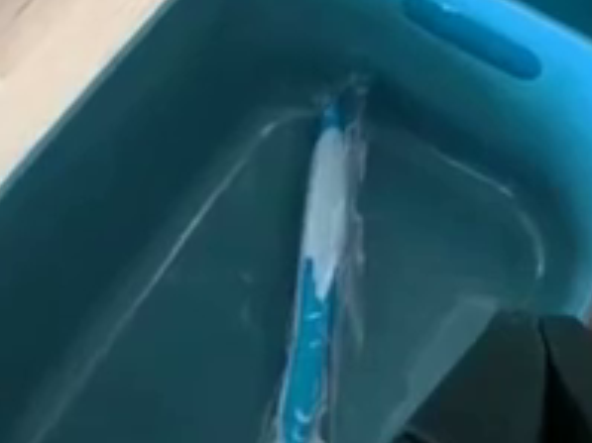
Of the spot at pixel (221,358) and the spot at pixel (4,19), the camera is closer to the spot at pixel (221,358).
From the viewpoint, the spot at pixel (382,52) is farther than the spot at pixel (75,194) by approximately 4 centimeters.
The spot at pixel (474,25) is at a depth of 28 centimeters.
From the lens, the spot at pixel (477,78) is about 30 centimeters away.
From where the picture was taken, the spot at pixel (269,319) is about 30 centimeters away.
